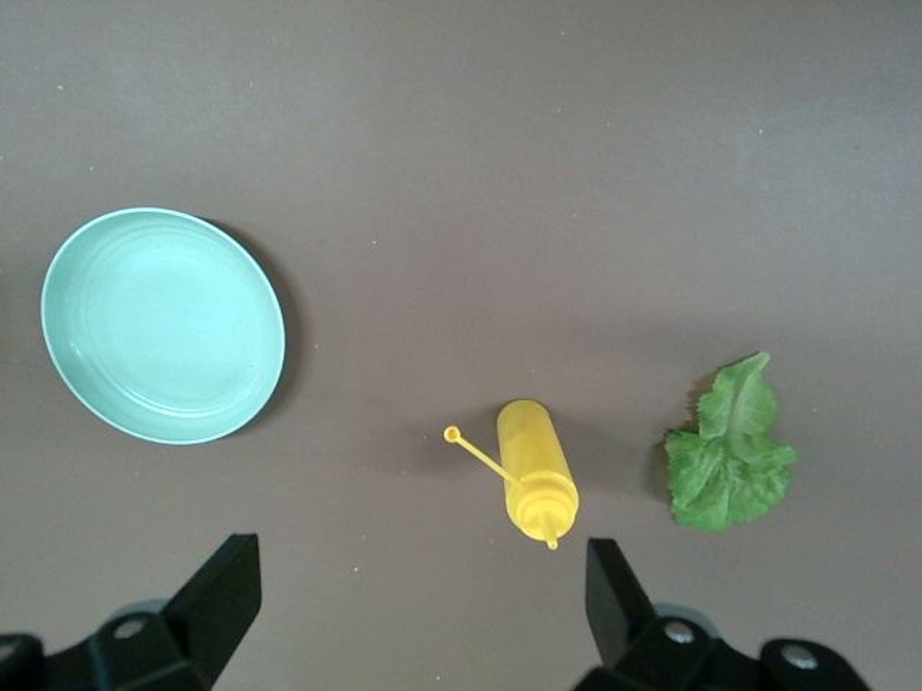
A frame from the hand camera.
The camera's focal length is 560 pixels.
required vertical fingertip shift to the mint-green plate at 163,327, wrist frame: 4.1 cm up
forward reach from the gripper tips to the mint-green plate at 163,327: 32.0 cm
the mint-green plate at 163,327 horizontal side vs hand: left
